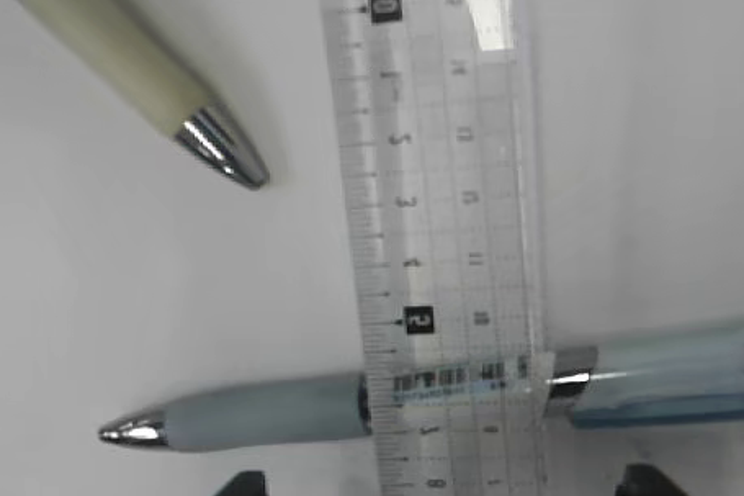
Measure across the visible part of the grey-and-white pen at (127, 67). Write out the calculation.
Physical size ≈ 1.2 cm
Endpoints: (110, 85), (156, 39)
Size in the image = √((156 - 110)² + (85 - 39)²) = 65 px
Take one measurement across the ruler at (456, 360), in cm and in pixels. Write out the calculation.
Physical size ≈ 3.1 cm
Endpoints: (366, 371), (540, 350)
Size in the image = √((540 - 366)² + (371 - 350)²) = 175 px
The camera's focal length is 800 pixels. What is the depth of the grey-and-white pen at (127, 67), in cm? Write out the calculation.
Distance from the camera = focal length · physical size / size in the image = 800 · 1.2 / 65 = 14.8 cm
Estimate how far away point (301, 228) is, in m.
0.153
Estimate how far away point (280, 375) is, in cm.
15.7
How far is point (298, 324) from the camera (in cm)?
15.5
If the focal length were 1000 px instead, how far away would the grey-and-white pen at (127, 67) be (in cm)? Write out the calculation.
Distance from the camera = focal length · physical size / size in the image = 1000 · 1.2 / 65 = 18.5 cm
